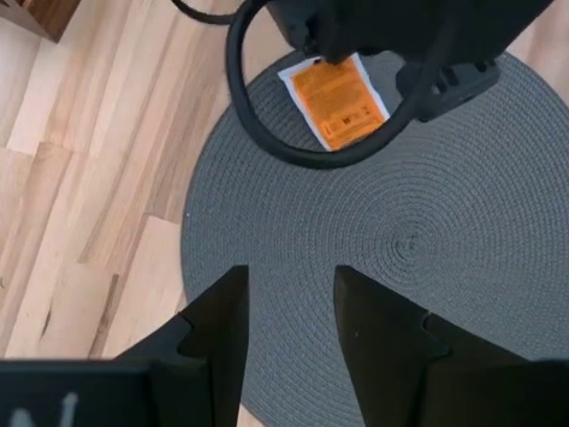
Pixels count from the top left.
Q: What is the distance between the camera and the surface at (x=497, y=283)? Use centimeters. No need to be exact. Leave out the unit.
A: 34
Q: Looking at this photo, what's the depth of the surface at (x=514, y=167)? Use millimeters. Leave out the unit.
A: 346
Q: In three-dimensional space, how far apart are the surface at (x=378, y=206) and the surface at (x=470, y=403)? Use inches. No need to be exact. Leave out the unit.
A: 11
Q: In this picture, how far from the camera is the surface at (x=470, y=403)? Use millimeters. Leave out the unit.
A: 50
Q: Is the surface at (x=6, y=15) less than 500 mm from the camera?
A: yes
